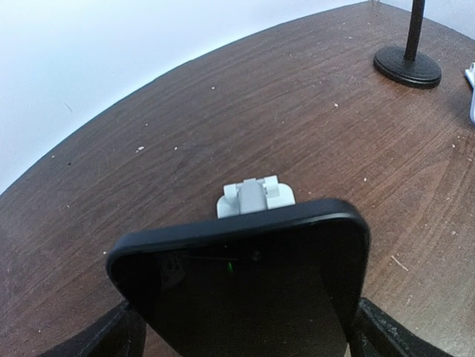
Query: Hey, can you tell me whether the small white stand at (253, 195) is closer to the camera or farther from it than the phone?
Result: Farther
Query: can you tell me if the small white stand at (253, 195) is down or up from the phone in the picture?
Result: Up
